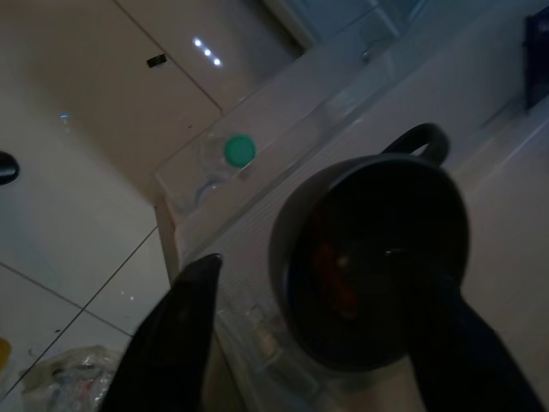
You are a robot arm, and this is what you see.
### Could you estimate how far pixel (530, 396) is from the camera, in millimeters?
~66 millimeters

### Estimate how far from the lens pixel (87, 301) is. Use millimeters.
~620 millimeters

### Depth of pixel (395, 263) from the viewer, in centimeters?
~9.5 centimeters

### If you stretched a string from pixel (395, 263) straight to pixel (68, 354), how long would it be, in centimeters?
~71.8 centimeters

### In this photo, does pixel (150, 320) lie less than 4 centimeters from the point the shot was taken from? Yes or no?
no

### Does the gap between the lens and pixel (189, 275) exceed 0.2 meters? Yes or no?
no

